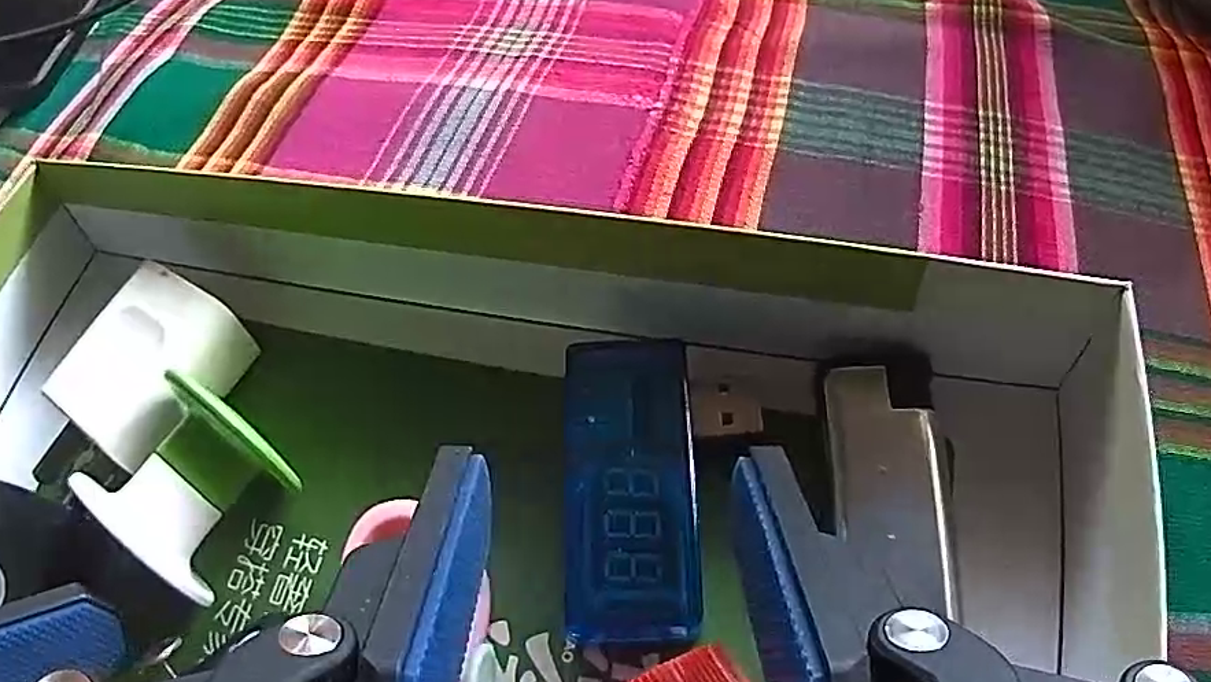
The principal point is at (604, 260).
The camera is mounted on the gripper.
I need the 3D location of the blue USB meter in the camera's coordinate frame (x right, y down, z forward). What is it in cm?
0.4, 2.5, 14.3
